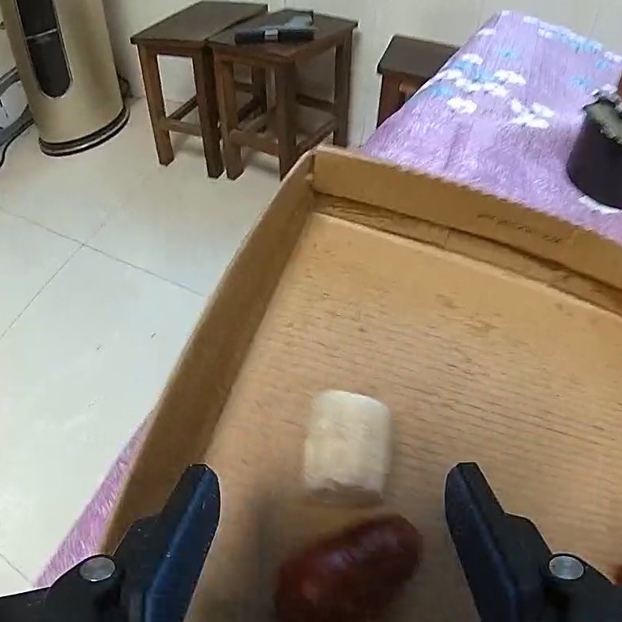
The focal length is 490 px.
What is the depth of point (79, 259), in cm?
122.5
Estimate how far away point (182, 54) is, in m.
1.072
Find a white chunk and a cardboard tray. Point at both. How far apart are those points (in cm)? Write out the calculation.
White chunk: at (348, 433), depth ≈ 14.3 cm
Cardboard tray: at (522, 345), depth ≈ 20.2 cm
Gap across the image ≈ 8.4 cm
Depth gap = 20.2 - 14.3 = 5.9 cm
Total distance = sqrt(gap across the image^2 + depth gap^2) = sqrt(8.4^2 + 5.9^2) = 10.3 cm
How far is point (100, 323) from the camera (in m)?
1.117
